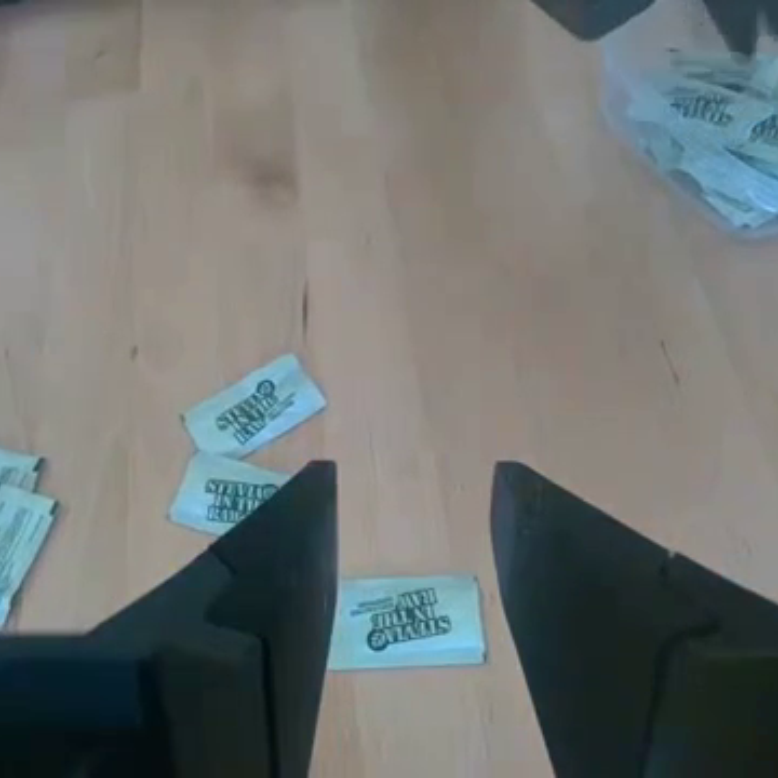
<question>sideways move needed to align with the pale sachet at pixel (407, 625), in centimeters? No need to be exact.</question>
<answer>2 to the right</answer>
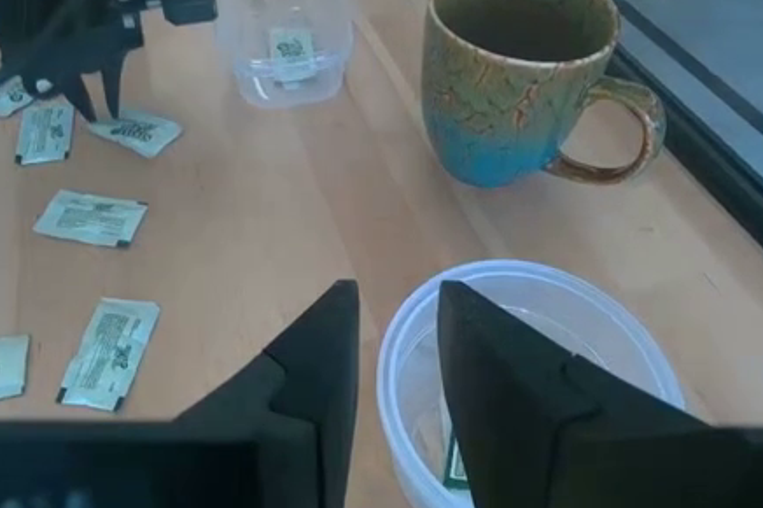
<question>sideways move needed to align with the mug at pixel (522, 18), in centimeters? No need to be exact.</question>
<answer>10 to the right</answer>
